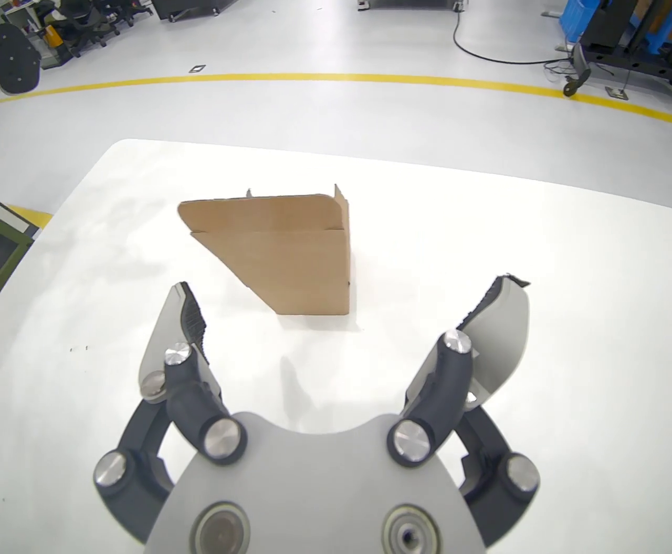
how much farther is the surface at column 452, row 91 compared to the surface at column 441, row 265
I need it in mm. Digits only.
1149
In three-dimensional space, how far apart are the surface at column 452, row 91 and the surface at column 441, row 265 in mm? Digits only.
1660
What's the camera depth reading for the surface at column 125, row 62 in mm? Digits only.
2044
What distance separates the surface at column 220, row 301 from the camera in mm? Digits only.
284
What distance is the surface at column 229, row 297 from the camera at in mm? Digits only.
286
